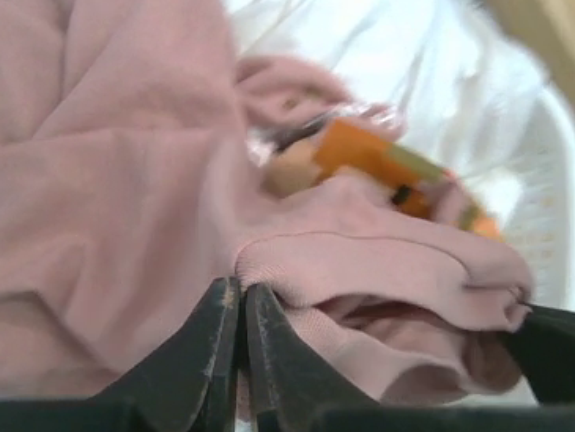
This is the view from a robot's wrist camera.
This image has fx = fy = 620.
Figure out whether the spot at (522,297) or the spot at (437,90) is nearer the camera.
Should be the spot at (522,297).
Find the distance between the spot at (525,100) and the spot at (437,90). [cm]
Roughly 6.7 centimeters in a straight line.
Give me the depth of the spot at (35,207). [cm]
I'd say 25.0 centimeters.
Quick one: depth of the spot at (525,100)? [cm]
It's roughly 40.2 centimeters from the lens.
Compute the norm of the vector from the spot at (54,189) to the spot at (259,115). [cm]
They're about 10.1 centimeters apart.
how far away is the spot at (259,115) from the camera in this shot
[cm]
It's 29.6 centimeters away.
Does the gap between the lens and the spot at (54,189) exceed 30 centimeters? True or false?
false
